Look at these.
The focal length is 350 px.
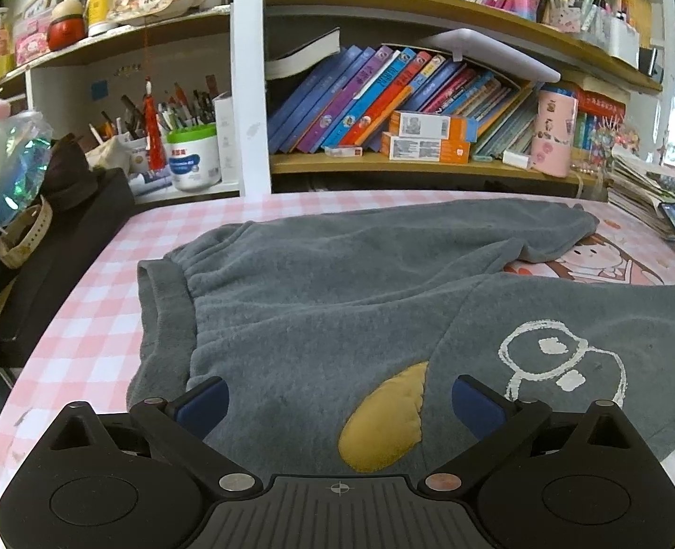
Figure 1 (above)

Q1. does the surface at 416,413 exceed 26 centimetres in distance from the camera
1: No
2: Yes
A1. 1

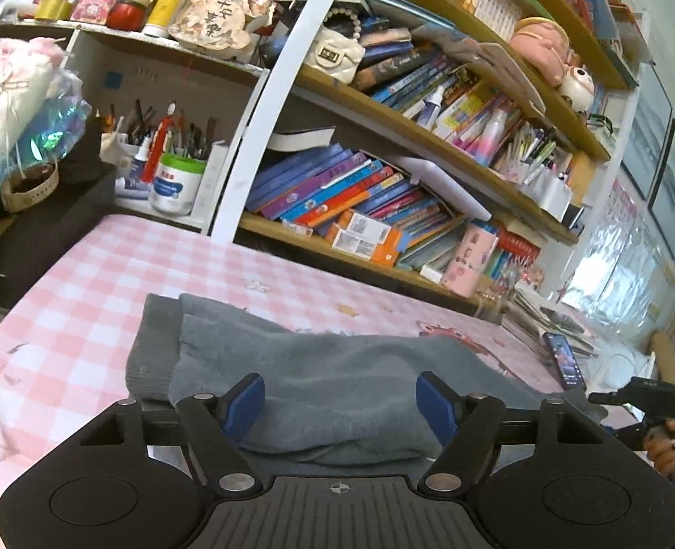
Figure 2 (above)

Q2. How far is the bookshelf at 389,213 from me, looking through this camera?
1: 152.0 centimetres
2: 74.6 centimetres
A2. 2

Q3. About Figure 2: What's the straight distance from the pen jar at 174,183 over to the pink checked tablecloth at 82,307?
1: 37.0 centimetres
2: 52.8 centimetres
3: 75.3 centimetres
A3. 1

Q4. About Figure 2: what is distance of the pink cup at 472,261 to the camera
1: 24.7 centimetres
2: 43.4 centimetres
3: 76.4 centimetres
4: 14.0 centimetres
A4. 3

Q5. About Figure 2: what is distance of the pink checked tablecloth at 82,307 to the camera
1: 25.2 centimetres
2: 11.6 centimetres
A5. 1

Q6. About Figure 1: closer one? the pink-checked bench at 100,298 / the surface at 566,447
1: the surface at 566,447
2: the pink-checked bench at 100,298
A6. 1

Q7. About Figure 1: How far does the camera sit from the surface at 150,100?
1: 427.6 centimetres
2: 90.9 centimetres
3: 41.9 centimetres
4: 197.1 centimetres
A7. 3

